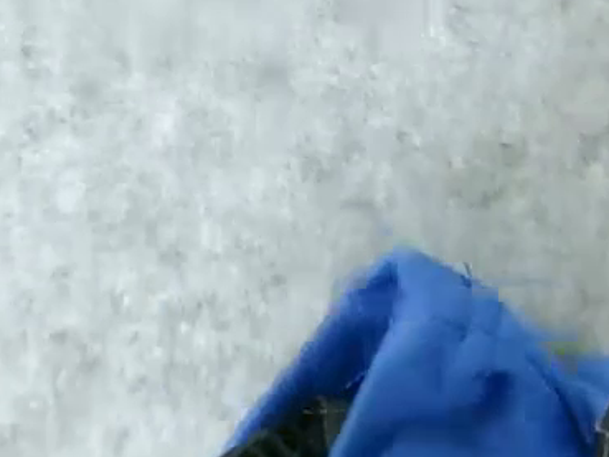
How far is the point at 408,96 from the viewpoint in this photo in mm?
142

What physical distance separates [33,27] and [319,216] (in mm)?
63

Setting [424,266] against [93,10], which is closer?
[424,266]

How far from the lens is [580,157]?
140 mm

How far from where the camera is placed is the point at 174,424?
0.141 metres

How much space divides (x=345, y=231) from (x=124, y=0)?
5.9 cm

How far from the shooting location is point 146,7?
14.6 cm

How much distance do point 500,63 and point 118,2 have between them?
0.072 m

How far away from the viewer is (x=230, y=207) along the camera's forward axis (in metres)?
0.143

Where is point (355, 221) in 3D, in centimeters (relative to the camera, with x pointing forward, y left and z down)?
(14.1, -1.0, -0.1)

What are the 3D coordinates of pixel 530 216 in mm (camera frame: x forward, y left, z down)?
(139, -43, -2)

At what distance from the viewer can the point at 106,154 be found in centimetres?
14.5

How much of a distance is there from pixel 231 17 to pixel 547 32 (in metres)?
0.059

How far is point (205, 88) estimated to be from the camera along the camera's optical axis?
5.69 inches

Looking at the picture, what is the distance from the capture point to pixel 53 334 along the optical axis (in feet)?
0.471

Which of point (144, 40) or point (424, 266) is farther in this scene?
point (144, 40)

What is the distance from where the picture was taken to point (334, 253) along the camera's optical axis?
14.1 cm

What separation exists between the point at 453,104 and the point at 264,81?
3.6cm

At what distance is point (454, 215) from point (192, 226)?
0.049m

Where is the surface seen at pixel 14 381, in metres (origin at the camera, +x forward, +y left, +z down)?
(0.143, 0.053, 0.029)
